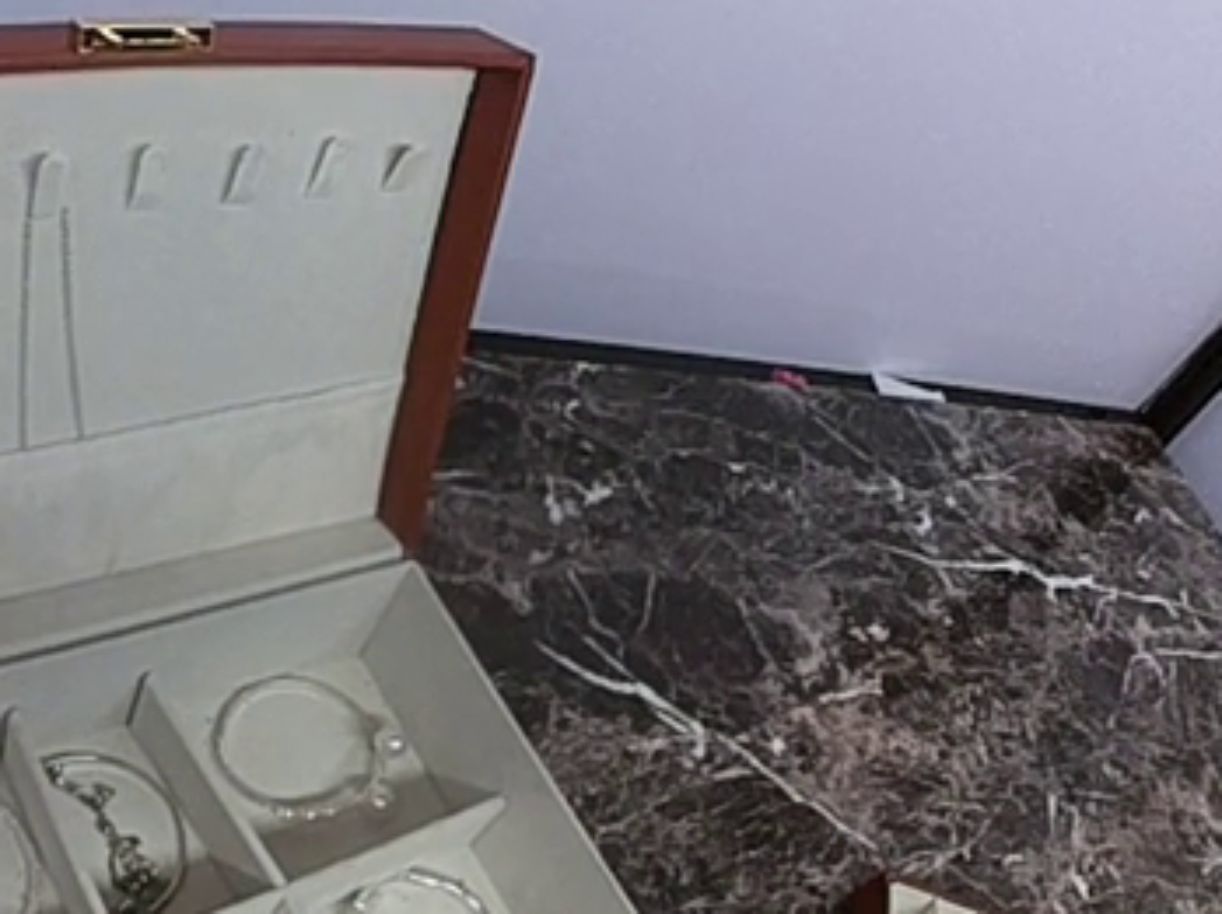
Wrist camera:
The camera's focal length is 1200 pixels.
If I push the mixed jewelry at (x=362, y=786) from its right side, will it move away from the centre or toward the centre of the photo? Away from the centre
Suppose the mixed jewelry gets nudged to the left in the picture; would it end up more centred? No
